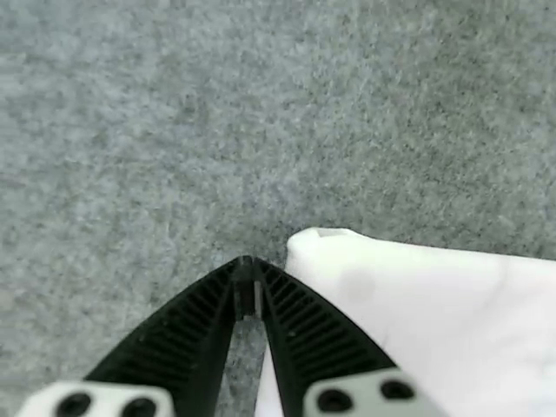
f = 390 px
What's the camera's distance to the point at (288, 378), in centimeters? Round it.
8 cm
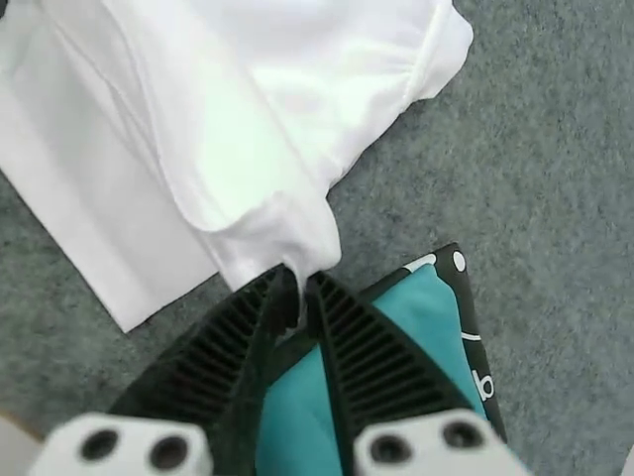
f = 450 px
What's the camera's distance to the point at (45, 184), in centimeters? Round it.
16 cm
